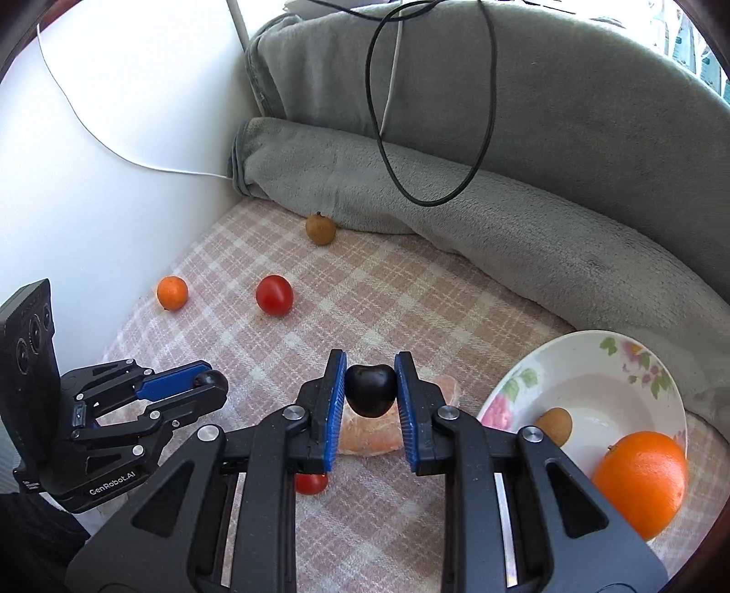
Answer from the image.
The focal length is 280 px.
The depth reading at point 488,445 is 0.062 m.
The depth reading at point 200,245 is 0.307 m.
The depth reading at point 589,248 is 0.134 m.
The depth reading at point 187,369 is 0.155 m.
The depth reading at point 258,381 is 0.194 m.
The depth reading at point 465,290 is 0.208 m.
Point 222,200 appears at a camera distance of 0.340 m.
